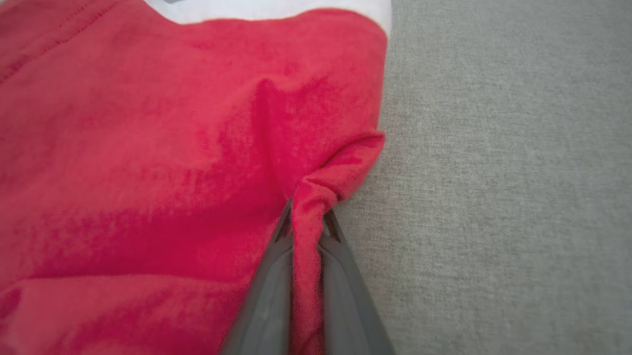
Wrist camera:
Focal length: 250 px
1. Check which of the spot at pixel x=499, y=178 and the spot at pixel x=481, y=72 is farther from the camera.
The spot at pixel x=481, y=72.
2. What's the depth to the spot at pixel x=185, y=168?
9.9 centimetres.
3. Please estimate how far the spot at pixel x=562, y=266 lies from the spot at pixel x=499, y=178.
3.8 centimetres.
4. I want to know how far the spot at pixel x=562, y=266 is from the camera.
8.3 centimetres.
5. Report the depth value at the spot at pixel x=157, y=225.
9.2 centimetres.
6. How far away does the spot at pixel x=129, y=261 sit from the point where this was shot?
9.0 centimetres.
